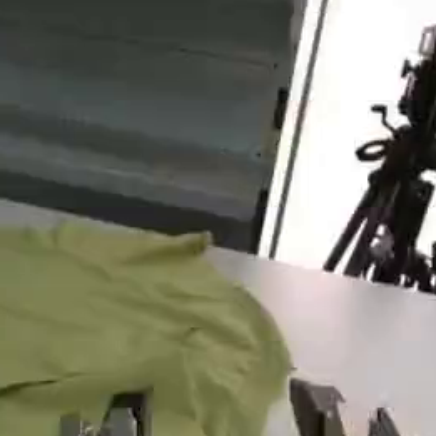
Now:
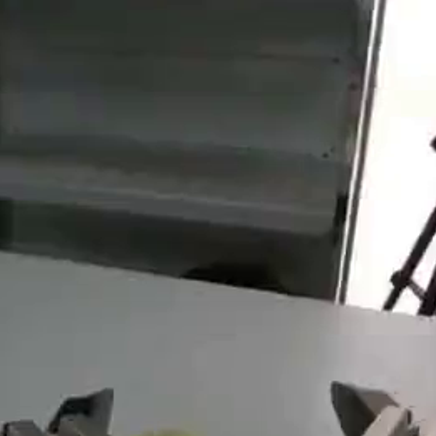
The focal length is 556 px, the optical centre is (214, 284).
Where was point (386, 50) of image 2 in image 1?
[320, 62]
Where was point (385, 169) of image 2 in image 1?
[312, 174]
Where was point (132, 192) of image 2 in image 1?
[67, 164]
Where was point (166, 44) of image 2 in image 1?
[115, 31]
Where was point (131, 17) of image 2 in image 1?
[83, 0]
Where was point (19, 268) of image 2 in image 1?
out of view
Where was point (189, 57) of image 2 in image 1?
[137, 46]
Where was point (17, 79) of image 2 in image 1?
out of view
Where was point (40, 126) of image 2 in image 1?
out of view
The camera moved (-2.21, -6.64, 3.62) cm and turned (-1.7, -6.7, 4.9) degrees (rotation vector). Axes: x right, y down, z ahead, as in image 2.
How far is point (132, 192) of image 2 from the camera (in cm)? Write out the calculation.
Same point in image 1: (67, 164)
Lens distortion: small
Corrected for the turn = (67, 164) rotated by (1.7, 6.7, -4.9) degrees = (124, 160)
Parallax in y = 160 − 192 = -32 px
Pixels from centre = 160 − 284 = -124 px
Depth = (focal length × move down − pixels from centre × move ahead) / parallax = (556 × (-6.64) − (-124) × 3.62) / (-32) = (-3691.84 − (-448.88)) / (-32) = -3242.96 / (-32) = 101.3 cm
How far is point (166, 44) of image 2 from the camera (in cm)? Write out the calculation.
Same point in image 1: (115, 31)
Lens distortion: small
Corrected for the turn = (115, 31) rotated by (1.7, 6.7, -4.9) degrees = (158, 22)
Parallax in y = 22 − 44 = -22 px
Pixels from centre = 22 − 284 = -262 px
Depth = (focal length × move down − pixels from centre × move ahead) / parallax = (556 × (-6.64) − (-262) × 3.62) / (-22) = (-3691.84 − (-948.44)) / (-22) = -2743.4 / (-22) = 124.7 cm
